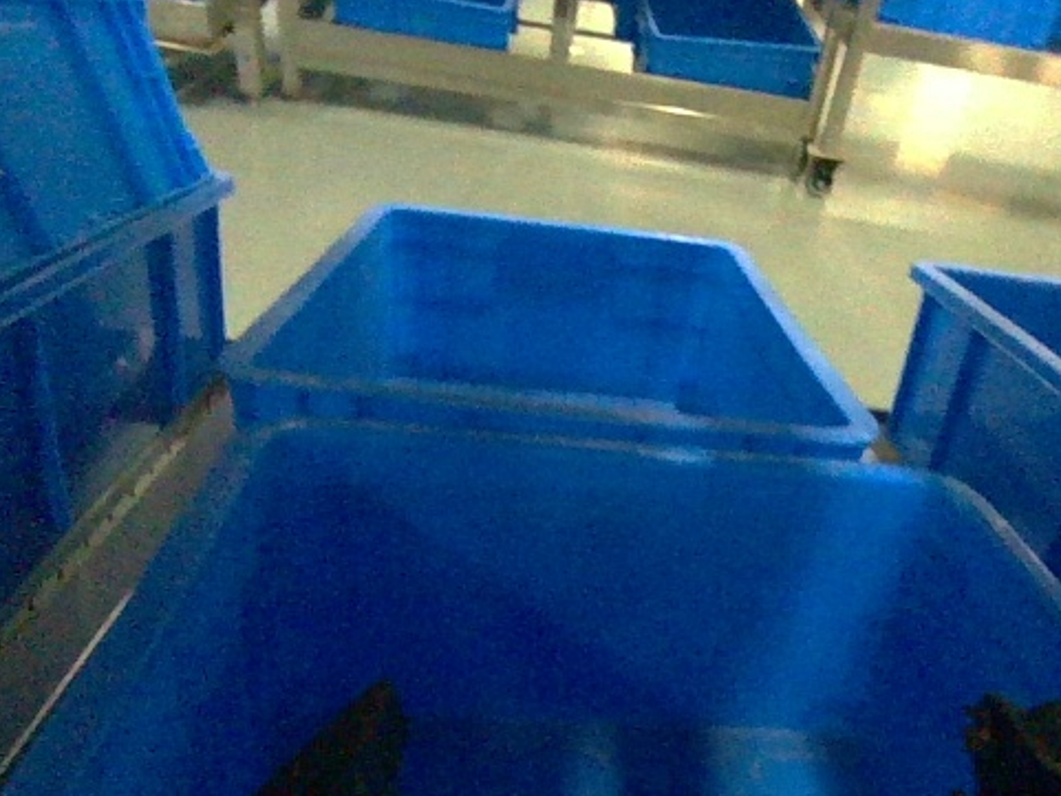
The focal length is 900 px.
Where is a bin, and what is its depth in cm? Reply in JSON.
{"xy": [504, 325], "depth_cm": 81.7}
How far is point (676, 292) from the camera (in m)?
0.81
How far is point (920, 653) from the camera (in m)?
0.41
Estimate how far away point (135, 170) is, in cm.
60.6
